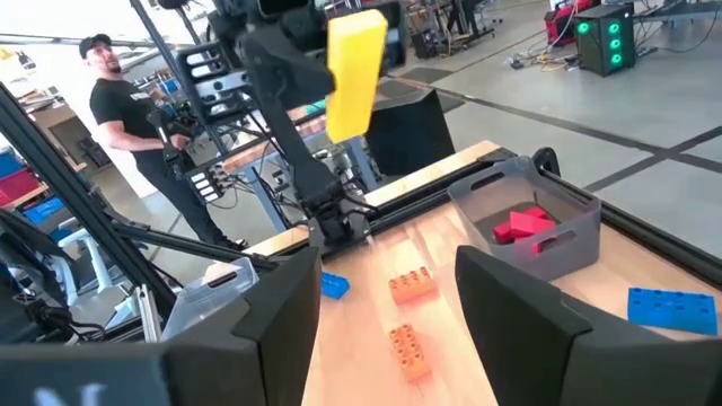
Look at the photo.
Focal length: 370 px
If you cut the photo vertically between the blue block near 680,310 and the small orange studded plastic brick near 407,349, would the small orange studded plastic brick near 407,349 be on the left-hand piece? yes
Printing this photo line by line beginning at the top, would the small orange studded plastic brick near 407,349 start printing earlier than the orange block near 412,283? no
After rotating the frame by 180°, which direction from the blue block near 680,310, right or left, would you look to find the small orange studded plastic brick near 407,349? right
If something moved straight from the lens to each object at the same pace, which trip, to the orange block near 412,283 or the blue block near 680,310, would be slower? the orange block
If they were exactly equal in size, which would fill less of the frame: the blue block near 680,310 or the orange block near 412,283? the orange block
